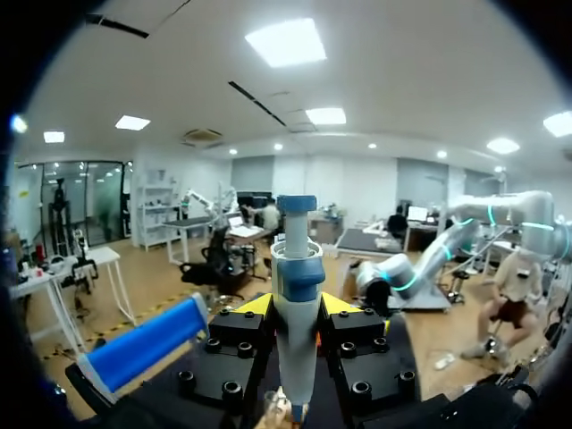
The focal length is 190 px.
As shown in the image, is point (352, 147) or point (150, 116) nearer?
point (150, 116)

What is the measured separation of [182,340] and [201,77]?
2.38 m

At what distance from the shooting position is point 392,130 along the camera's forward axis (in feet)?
9.80

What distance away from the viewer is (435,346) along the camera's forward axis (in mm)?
1136

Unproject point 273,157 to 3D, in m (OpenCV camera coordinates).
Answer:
(-0.665, -2.020, 5.530)

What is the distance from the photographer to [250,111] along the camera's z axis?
261.3cm

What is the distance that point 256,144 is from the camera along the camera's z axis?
14.307ft

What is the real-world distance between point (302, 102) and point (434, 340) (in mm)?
3383

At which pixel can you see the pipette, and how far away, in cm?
[294,294], 8.2 cm

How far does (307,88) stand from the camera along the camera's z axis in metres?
1.94

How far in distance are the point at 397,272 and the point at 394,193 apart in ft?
16.06

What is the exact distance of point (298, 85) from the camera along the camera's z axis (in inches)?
74.26

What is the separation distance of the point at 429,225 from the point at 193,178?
21.669 ft

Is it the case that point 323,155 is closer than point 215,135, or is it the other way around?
point 215,135

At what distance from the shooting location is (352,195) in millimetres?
5011

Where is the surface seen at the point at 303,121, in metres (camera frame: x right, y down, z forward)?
(0.140, -1.873, 3.099)

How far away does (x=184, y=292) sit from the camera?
203.3cm
